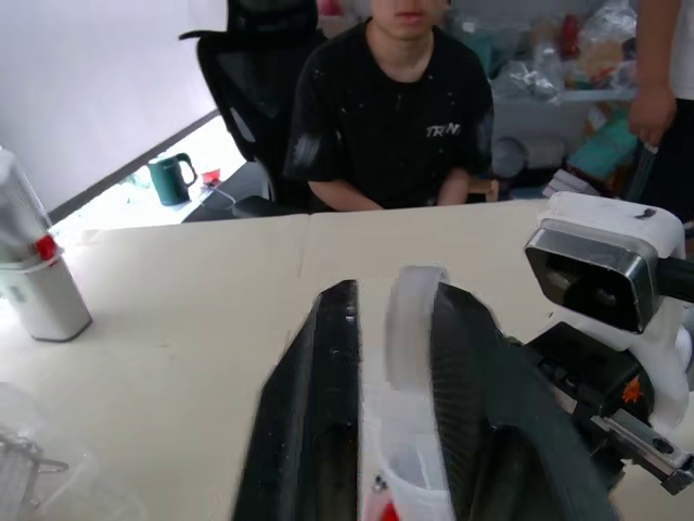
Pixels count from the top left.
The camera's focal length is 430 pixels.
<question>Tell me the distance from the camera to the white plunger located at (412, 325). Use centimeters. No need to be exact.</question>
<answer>10 cm</answer>
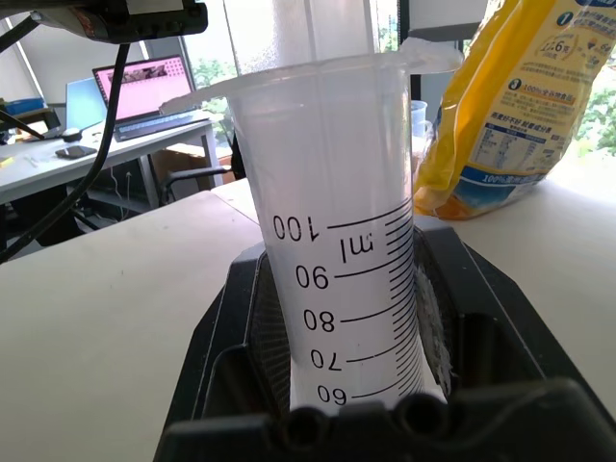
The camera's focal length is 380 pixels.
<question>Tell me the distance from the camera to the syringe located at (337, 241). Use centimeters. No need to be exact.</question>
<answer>7 cm</answer>
